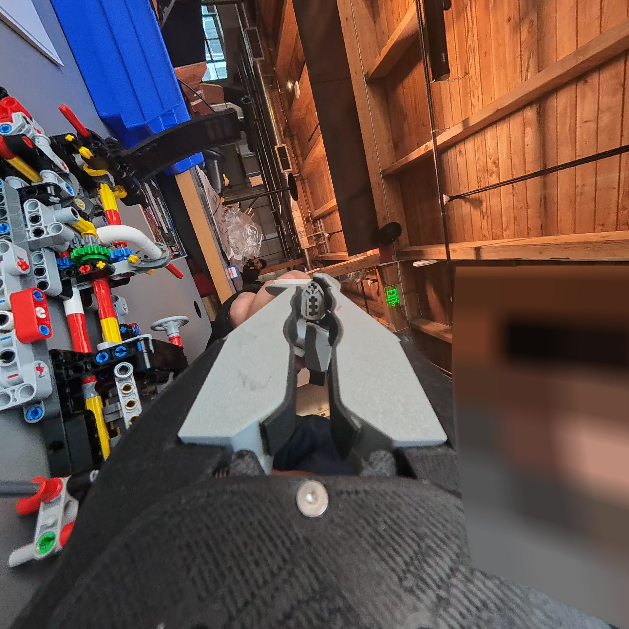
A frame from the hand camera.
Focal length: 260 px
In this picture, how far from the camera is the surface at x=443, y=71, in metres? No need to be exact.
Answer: 2.45 metres
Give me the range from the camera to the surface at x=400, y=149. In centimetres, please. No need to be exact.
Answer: 389 centimetres
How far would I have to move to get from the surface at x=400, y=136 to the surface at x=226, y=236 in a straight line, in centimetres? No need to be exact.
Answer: 418 centimetres
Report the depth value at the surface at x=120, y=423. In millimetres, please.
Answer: 140 millimetres
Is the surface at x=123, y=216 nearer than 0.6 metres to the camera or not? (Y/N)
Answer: Y
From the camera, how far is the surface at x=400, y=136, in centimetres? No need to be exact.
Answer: 381 centimetres
